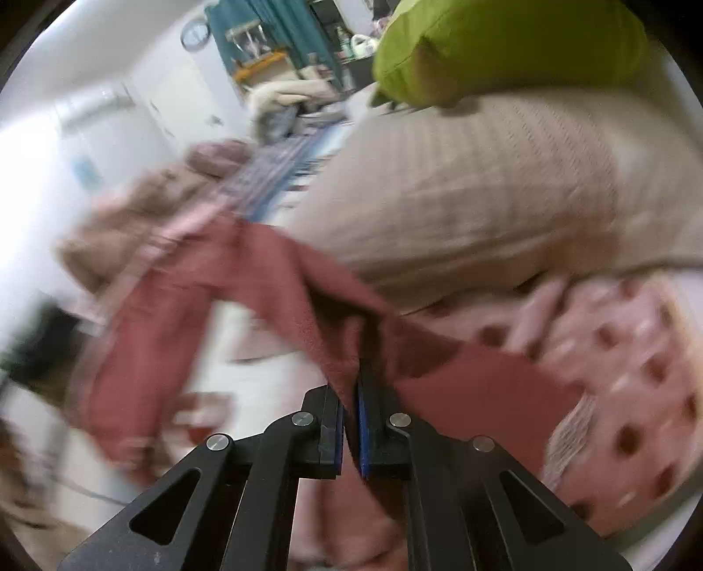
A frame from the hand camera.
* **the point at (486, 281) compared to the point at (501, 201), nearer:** The point at (501, 201).
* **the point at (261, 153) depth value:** 1158 mm.
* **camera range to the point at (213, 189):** 982 mm.
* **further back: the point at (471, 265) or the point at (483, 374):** The point at (471, 265).
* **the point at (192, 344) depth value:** 269 mm.
